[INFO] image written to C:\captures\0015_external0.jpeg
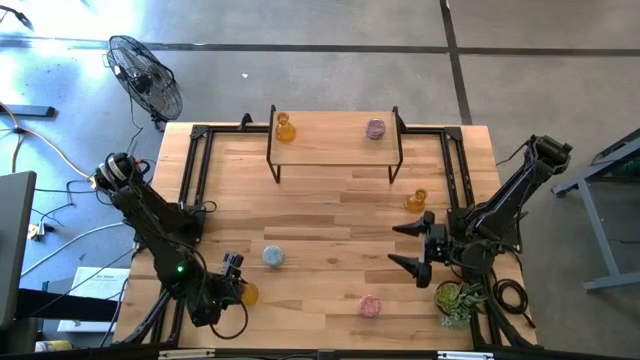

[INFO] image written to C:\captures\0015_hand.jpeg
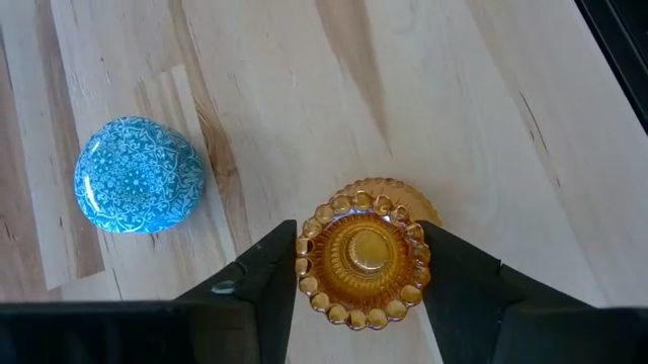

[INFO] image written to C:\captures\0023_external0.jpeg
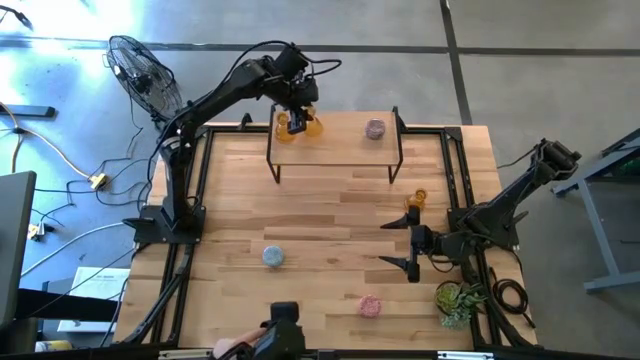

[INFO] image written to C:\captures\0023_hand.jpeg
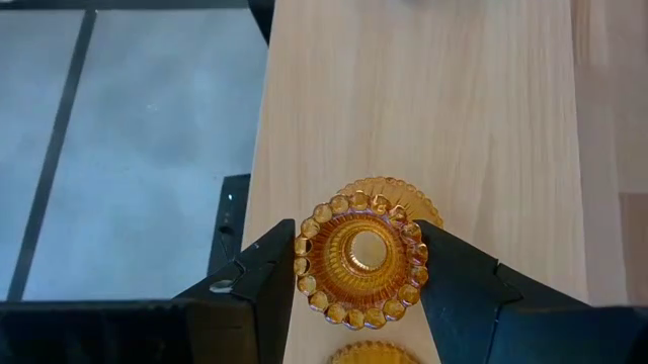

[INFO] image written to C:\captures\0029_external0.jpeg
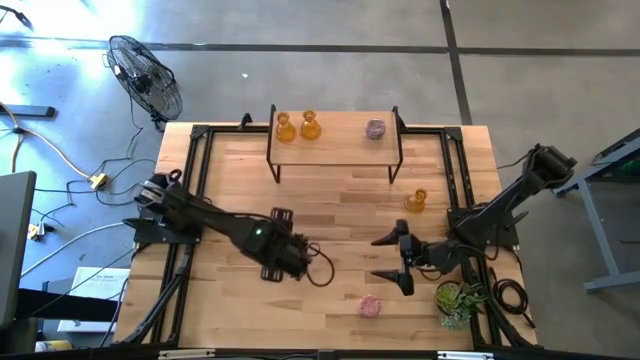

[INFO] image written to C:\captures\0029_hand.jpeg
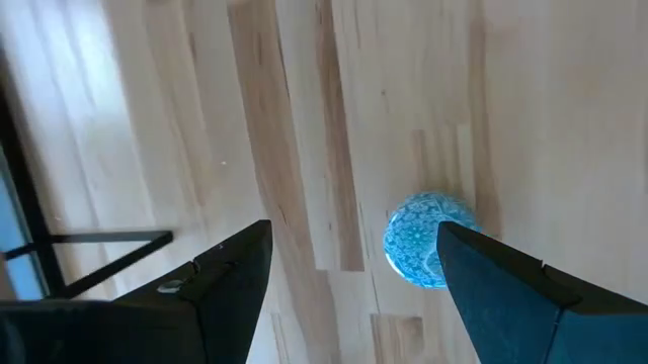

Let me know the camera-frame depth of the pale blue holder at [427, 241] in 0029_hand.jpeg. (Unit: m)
0.222 metres

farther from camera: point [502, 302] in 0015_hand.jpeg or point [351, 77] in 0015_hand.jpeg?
point [351, 77] in 0015_hand.jpeg

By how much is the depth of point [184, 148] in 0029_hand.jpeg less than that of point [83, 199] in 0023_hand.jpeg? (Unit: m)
0.970 metres

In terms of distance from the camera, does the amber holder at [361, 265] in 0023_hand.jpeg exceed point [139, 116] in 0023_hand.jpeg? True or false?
false

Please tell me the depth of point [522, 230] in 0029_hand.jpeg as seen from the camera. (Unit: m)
0.245 metres

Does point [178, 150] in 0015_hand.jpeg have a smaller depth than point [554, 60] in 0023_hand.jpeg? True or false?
true

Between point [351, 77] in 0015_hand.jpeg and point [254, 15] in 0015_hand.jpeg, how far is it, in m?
0.084 metres

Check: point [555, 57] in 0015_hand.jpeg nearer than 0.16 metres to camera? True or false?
false

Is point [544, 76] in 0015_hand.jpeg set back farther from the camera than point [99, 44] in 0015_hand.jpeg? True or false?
false

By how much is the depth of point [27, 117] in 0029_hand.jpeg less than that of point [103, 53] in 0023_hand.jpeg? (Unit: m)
1.076 metres

